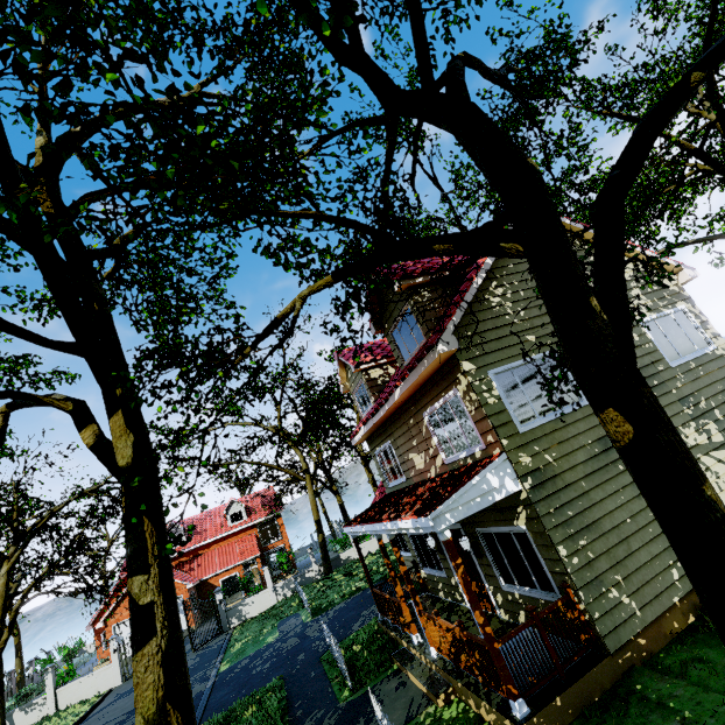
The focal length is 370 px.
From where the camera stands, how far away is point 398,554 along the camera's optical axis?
911cm

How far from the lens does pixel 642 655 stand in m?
6.22

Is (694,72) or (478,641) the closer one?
(694,72)

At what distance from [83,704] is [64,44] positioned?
31011mm

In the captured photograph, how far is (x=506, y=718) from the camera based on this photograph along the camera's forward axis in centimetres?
570

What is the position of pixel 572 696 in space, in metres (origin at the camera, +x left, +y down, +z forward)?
(-3.26, 5.16, 5.74)

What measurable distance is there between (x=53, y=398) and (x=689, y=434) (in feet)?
45.1

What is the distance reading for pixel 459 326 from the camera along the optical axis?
8.21 meters

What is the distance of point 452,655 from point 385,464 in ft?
21.7

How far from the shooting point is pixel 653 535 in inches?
282

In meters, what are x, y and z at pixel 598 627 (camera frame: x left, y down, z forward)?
(-3.97, 4.45, 6.23)

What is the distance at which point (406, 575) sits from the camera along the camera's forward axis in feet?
29.4

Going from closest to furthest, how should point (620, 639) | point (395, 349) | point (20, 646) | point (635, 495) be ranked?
point (620, 639), point (635, 495), point (395, 349), point (20, 646)

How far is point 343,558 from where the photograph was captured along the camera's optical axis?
1104 inches

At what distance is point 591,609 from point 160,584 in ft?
23.4

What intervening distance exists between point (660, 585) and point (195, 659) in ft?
77.6

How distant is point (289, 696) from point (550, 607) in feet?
29.0

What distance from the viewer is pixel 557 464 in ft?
24.1

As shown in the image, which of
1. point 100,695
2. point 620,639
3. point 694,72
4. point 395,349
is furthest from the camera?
point 100,695

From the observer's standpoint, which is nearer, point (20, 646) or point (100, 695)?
point (100, 695)

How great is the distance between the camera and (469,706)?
6.94 meters

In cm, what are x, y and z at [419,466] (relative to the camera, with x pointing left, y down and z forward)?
(-168, 308, 1099)

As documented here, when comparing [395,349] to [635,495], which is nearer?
[635,495]
